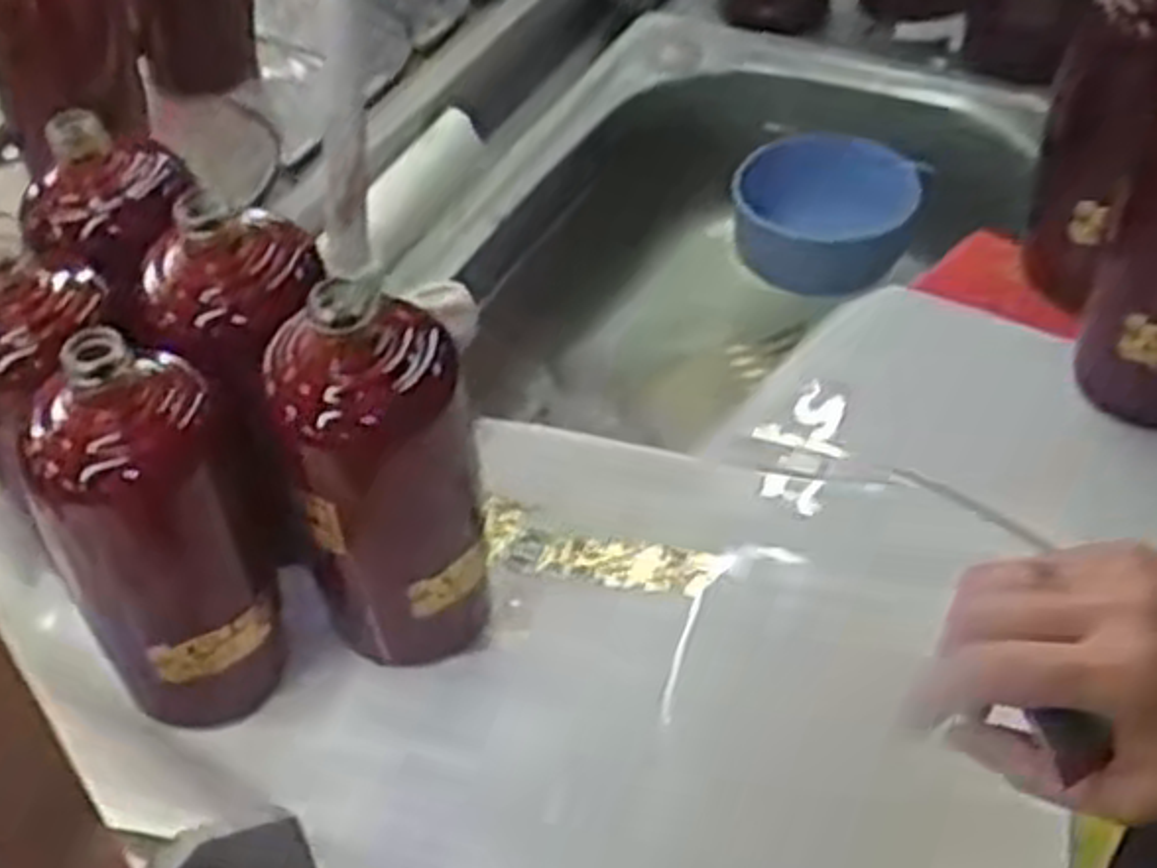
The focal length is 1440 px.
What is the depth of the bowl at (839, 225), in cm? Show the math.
Opposite edges: (730, 195), (924, 195)
True size ≈ 12.8 cm
Size in the image = 924 − 730 = 194 px
Distance = focal length × true size ÷ size in the image = 1440 × 12.8 ÷ 194 = 95.0 cm
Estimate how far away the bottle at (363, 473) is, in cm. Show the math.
Opposite edges: (361, 281), (380, 664)
True size ≈ 16.2 cm
Size in the image = √((380 − 361)² + (664 − 281)²) = 383 px
Distance = focal length × true size ÷ size in the image = 1440 × 16.2 ÷ 383 = 60.9 cm
